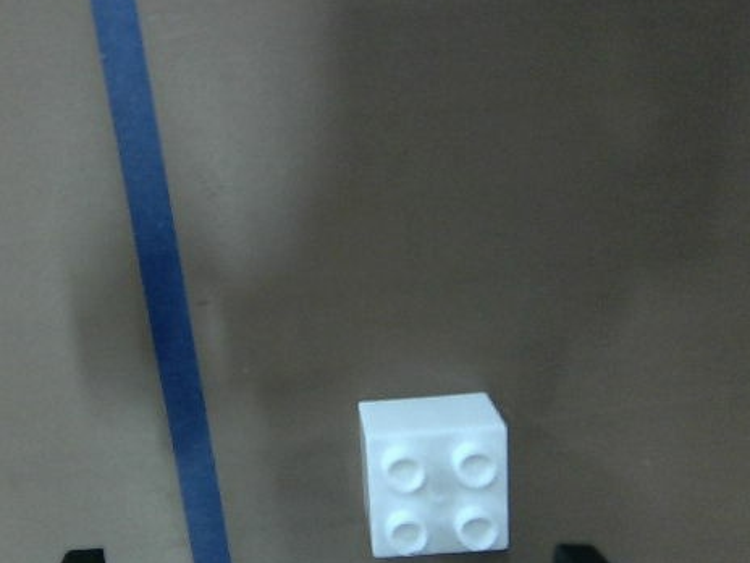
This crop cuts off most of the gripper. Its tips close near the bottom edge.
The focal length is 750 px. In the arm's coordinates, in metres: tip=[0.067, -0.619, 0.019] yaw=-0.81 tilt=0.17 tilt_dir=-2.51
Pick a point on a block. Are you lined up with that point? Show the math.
Block: pixel (433, 473)
Spot straight below the gripper: (328, 489)
Error right in the picture ≈ 0.023 m
Error up in the picture ≈ 0.013 m
Picture right, in the arm's axes = (cos(yaw), sin(yaw)) = (cos(-0.81), sin(-0.81)) = (0.689, -0.724)
Picture up, in the arm's axes = (-sin(yaw), cos(yaw)) = (0.724, 0.689)
Move = error right × picture right + error up × picture up = 0.023 × (0.689, -0.724) + 0.013 × (0.724, 0.689) = (0.025, -0.008) m
New position = tip + move = (0.067, -0.619) + (0.025, -0.008) = (0.092, -0.627) m
Distance to move = √(0.025² + (-0.008)²) = 0.026 m
Lined up (within 0.02 m)? 0.026 ≥ 0.02, so no
